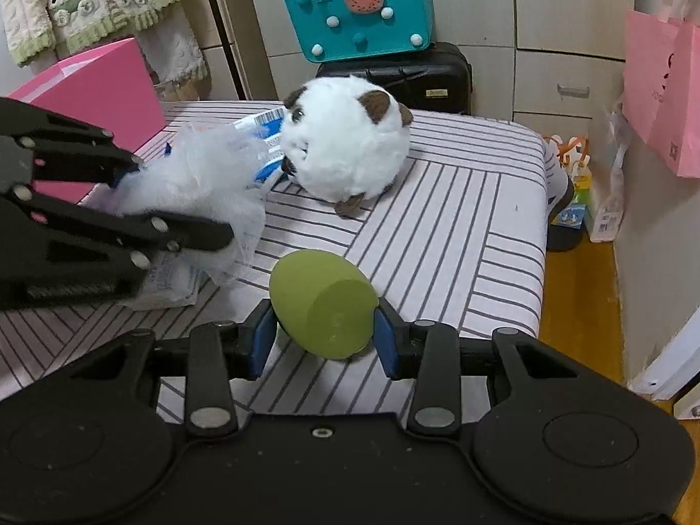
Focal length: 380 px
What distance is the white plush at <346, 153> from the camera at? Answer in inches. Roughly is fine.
About 8 in from the camera.
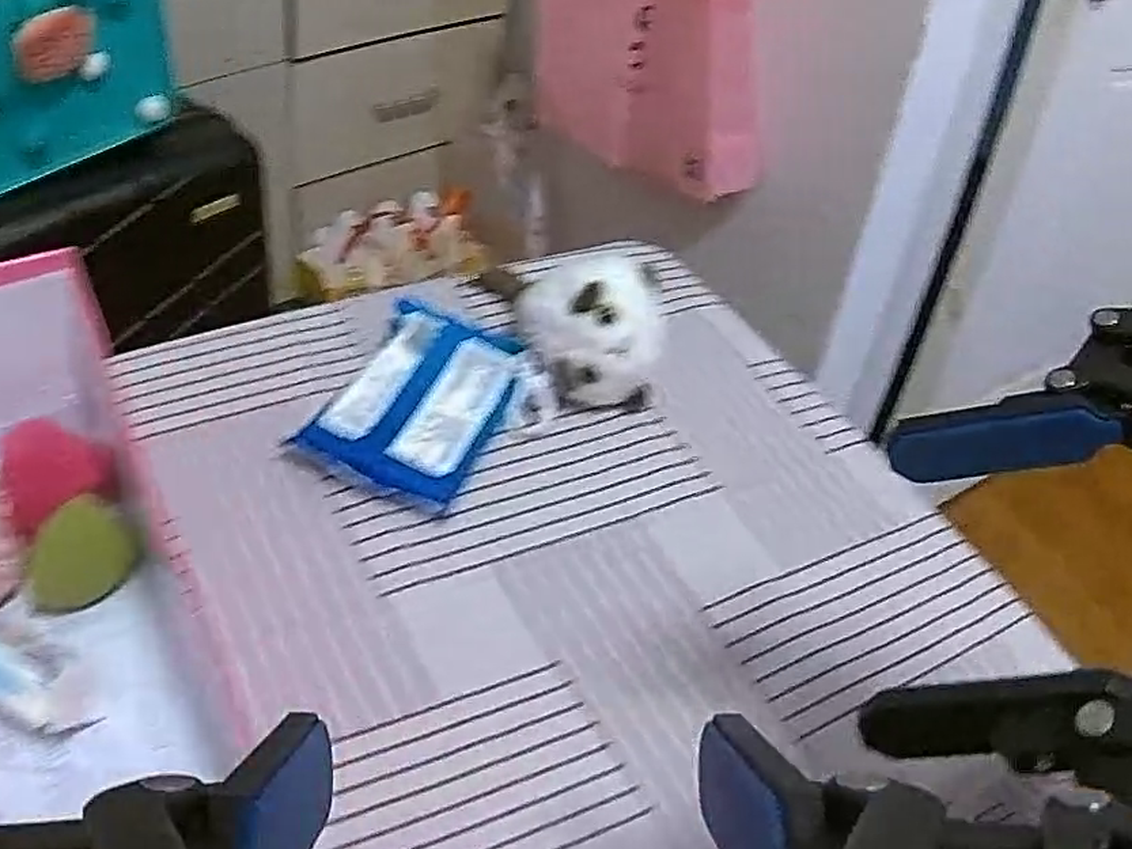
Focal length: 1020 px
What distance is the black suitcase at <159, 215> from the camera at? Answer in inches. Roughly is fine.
About 36 in from the camera.
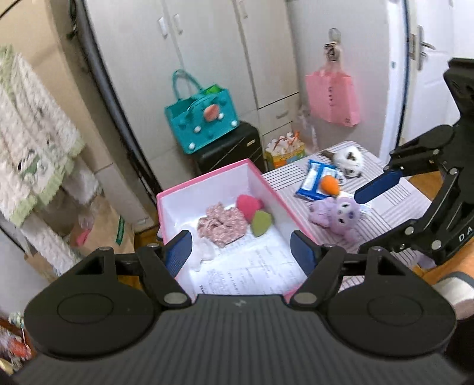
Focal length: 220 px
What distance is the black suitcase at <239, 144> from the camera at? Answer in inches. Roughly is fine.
About 39 in from the camera.
